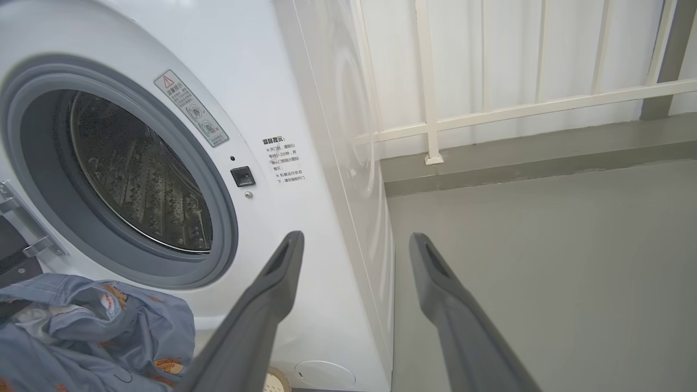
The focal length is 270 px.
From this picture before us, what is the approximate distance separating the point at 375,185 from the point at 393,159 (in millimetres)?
614

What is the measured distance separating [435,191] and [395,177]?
16.3 centimetres

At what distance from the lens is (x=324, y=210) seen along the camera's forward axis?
27.3cm

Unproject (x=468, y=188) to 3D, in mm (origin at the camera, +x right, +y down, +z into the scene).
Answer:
(461, -24, 1014)

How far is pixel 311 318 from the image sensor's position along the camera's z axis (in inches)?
14.06

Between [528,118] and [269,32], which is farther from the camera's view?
[528,118]

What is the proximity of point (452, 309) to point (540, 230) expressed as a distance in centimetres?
84.0

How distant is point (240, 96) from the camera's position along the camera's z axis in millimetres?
230

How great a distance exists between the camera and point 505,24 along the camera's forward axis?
834mm

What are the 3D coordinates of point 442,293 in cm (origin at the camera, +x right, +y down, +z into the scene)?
(2.6, 2.7, 7.4)

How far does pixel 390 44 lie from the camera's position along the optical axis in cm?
89.4

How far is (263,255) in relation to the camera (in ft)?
1.13

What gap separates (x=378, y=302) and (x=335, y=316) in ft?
0.35

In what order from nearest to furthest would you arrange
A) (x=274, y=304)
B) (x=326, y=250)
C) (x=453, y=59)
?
(x=274, y=304) < (x=326, y=250) < (x=453, y=59)

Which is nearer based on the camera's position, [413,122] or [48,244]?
[48,244]

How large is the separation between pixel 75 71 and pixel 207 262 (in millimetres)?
261

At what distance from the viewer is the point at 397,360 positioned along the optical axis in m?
0.51

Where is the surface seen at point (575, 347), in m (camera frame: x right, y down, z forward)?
(0.401, 0.269, 0.449)

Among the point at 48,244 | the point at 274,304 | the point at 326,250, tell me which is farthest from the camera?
the point at 48,244

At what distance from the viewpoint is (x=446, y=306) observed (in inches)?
2.80

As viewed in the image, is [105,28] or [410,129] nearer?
[105,28]

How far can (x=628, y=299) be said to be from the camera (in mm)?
495

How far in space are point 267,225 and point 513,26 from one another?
1.00 metres
